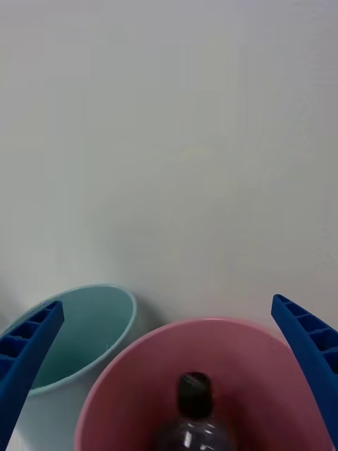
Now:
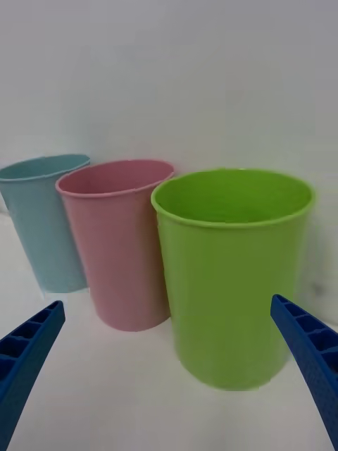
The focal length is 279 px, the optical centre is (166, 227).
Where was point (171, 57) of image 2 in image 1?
[284, 158]
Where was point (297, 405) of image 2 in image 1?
out of view
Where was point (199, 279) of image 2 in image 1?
out of view
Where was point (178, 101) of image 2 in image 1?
[301, 235]
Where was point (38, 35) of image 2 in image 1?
[46, 133]
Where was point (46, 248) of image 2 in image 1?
out of view
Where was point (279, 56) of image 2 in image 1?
out of view
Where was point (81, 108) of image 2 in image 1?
[113, 227]
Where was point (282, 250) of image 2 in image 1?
out of view
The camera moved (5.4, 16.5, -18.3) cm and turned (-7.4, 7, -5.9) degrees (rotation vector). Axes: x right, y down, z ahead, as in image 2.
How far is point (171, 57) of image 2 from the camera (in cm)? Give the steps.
In image 1: (284, 158)
Lens distortion: small
Without the rotation = (284, 158) rotated by (7.4, -7, 5.9) degrees = (257, 133)
Disparity in x = 257 - 171 = 86 px
Pixels from centre = 257 - 166 = 91 px
Depth = (focal length · move right - pixels from centre · move ahead) / disparity = (279 · 5.4 - 91 · (-18.3)) / 86 = (1506.6 - (-1665.3)) / 86 = 3171.9 / 86 = 36.9 cm
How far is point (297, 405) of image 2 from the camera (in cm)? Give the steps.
In image 1: out of view, so can't triangulate
Depth by eye ≈ 30.0 cm
